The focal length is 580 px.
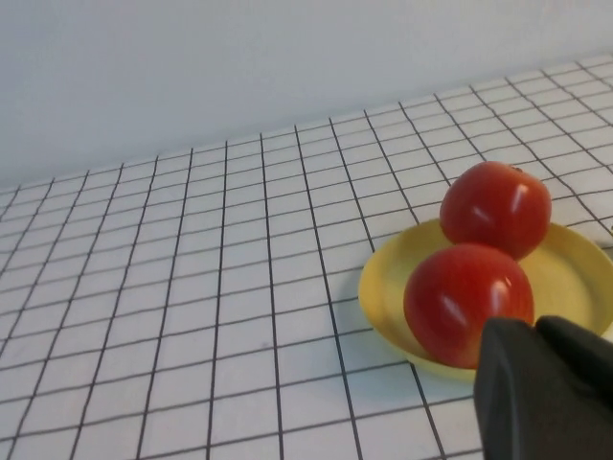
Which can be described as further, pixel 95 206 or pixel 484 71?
pixel 484 71

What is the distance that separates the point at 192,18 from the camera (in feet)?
2.287

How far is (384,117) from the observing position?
74.9 cm

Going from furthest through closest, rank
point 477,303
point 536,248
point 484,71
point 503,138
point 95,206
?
1. point 484,71
2. point 95,206
3. point 503,138
4. point 536,248
5. point 477,303

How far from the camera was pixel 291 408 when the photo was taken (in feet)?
1.282

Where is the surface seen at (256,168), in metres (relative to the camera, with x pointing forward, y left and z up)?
(0.703, 0.057, 0.085)

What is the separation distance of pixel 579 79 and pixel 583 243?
363 millimetres

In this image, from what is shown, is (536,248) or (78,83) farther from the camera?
(78,83)

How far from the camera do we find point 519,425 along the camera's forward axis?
7.4cm

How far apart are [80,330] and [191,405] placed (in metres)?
0.156

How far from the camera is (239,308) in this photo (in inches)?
19.27

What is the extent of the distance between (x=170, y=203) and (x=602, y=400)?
0.626 m

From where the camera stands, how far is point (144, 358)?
46.1cm

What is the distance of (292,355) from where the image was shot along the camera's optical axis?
0.432 metres

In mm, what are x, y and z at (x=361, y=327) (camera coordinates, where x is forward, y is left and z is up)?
(442, -45, -68)

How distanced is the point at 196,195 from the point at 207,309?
216 millimetres

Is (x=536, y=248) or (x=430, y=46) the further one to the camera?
(x=430, y=46)

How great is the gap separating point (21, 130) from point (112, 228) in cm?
23.4

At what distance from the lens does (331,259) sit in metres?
0.522

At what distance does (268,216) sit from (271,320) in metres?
0.163

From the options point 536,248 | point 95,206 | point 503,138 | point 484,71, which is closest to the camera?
point 536,248

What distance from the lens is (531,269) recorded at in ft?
1.494

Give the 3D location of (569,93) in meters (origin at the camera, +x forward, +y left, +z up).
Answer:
(0.695, -0.317, 0.172)
